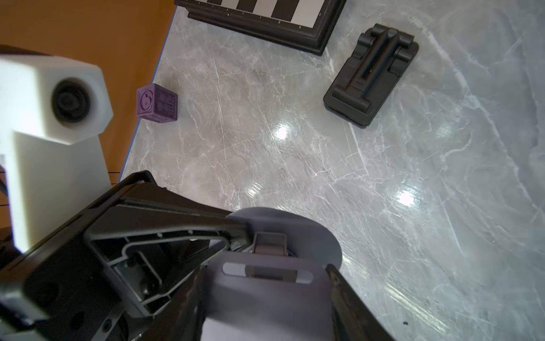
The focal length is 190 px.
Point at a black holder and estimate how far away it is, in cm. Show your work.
Location: (377, 63)
Endpoints: (348, 59), (394, 86)
Size in the image = √((394 − 348)² + (86 − 59)²) = 53 px
Actual size ≈ 6.8 cm
Depth = focal length × actual size / size in the image = 190 × 6.8 / 53 = 24.4 cm
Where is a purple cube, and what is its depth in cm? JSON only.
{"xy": [156, 100], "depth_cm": 37.4}
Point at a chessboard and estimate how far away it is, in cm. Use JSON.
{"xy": [296, 24], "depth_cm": 27.4}
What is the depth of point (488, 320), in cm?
21.1
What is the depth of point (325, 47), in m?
0.293
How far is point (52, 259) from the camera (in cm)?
8.1
